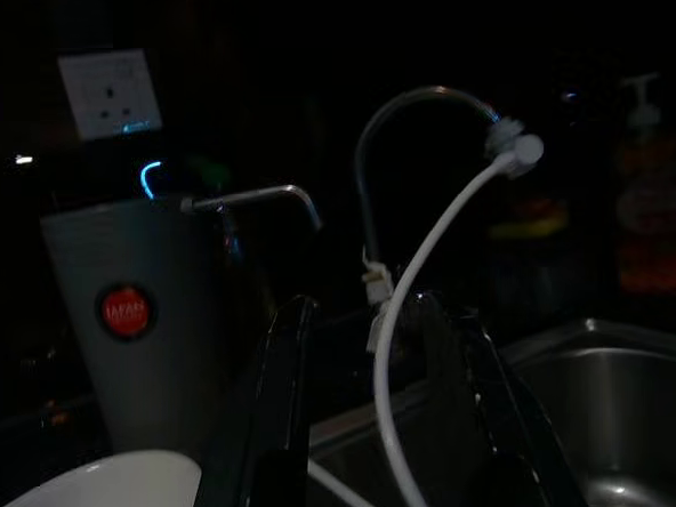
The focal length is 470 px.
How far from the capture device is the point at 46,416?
0.46 m

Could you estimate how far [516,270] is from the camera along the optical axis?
2.001ft

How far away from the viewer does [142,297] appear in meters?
0.35

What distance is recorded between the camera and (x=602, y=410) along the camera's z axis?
534 mm

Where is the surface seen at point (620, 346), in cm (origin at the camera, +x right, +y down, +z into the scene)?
(32.7, 10.8, 53.8)

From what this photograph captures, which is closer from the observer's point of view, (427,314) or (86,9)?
(427,314)

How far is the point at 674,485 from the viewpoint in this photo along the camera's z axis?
0.50 m

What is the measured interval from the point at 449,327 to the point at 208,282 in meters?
0.34

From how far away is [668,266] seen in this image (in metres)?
0.56

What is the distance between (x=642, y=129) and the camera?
1.834 feet

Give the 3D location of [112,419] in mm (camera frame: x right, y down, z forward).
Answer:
(-180, 133, 371)

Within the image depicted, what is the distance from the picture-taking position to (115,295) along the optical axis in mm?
344

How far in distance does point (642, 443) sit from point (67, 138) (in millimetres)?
684

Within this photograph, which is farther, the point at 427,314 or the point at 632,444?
the point at 632,444

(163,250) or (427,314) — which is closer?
(427,314)

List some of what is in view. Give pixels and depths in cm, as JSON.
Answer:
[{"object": "white hose", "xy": [396, 306], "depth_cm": 40.8}, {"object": "bowl", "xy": [93, 493], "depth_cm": 33.5}]

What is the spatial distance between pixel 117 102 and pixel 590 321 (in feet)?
1.98

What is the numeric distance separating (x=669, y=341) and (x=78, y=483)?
0.58 meters
